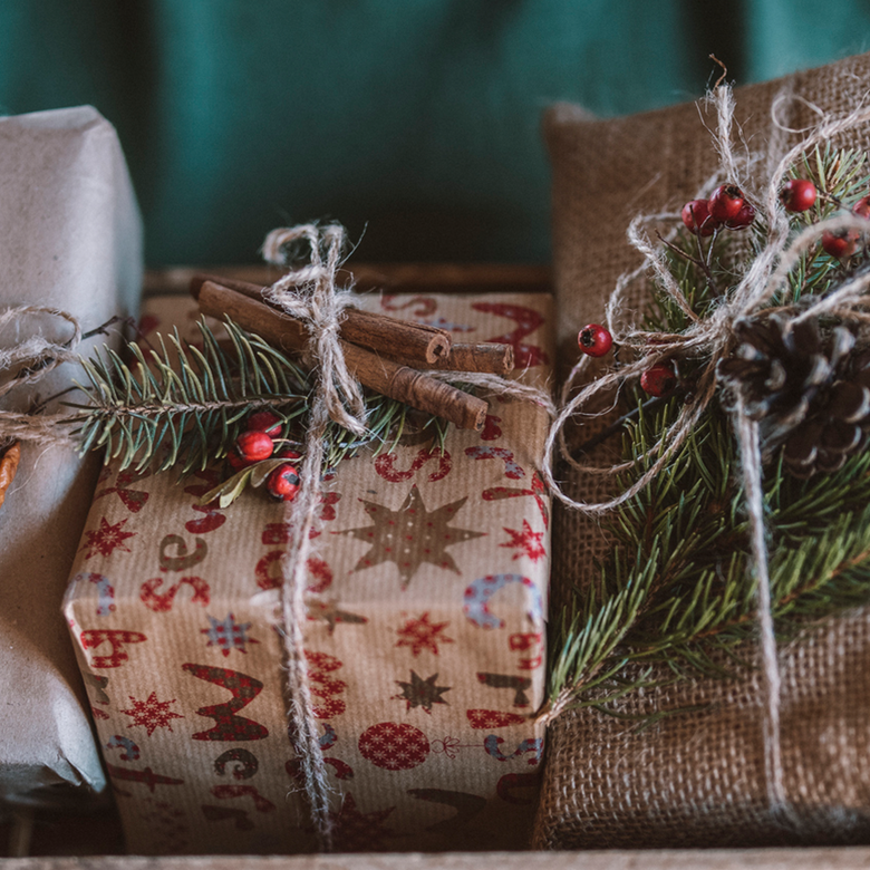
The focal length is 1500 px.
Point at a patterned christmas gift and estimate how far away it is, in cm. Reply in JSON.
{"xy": [366, 603], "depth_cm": 37.5}
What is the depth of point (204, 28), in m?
0.581
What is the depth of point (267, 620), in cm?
37.9
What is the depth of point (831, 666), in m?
0.373
